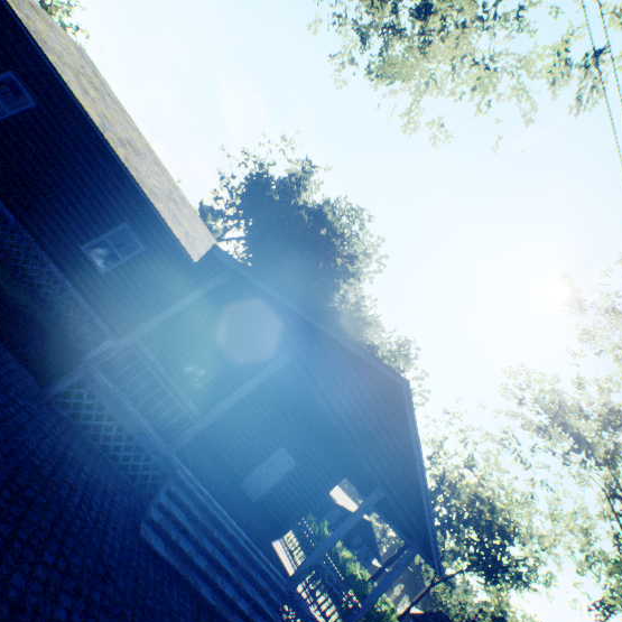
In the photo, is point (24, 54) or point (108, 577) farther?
point (24, 54)

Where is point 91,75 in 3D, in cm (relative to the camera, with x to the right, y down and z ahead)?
(-828, -886, 1395)

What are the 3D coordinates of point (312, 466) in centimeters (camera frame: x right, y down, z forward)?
(5, 655, 1481)

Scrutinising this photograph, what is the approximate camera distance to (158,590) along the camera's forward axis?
5899 mm

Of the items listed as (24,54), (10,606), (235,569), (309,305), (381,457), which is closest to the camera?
(10,606)

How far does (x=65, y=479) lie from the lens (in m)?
5.81

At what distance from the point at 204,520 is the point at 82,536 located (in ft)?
10.2

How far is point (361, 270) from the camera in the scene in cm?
5024

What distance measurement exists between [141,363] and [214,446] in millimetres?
4048

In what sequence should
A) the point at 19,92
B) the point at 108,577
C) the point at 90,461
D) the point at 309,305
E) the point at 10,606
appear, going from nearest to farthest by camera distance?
1. the point at 10,606
2. the point at 108,577
3. the point at 90,461
4. the point at 19,92
5. the point at 309,305

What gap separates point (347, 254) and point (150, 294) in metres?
36.3

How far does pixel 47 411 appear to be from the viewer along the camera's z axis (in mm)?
6859

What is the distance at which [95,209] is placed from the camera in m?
11.7

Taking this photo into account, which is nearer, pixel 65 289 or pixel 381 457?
pixel 381 457

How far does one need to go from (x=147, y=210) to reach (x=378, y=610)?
25.3 metres

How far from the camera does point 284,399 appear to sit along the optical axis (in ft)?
46.8

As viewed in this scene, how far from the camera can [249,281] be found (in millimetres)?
8577

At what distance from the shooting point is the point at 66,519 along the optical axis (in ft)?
16.8

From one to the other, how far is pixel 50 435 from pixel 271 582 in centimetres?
657

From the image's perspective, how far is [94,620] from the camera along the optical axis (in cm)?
425

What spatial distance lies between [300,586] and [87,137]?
15495mm

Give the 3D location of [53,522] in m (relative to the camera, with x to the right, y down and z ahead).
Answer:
(-3.51, 2.89, 4.83)

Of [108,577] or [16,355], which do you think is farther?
[16,355]
